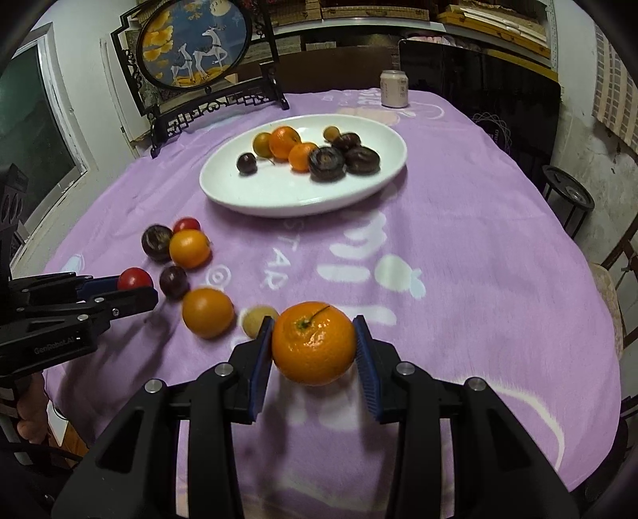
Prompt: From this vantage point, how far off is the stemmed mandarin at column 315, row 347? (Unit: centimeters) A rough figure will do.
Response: 9 centimeters.

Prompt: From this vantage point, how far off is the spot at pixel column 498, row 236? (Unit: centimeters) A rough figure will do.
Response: 18 centimeters.

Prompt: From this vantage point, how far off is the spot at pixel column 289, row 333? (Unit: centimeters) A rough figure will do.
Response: 10 centimeters.

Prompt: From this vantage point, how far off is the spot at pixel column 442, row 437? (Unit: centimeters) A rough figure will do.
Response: 10 centimeters.

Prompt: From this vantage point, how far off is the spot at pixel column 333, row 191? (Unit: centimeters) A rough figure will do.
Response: 25 centimeters.

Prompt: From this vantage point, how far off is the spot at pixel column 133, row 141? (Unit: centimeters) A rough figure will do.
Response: 110 centimeters.

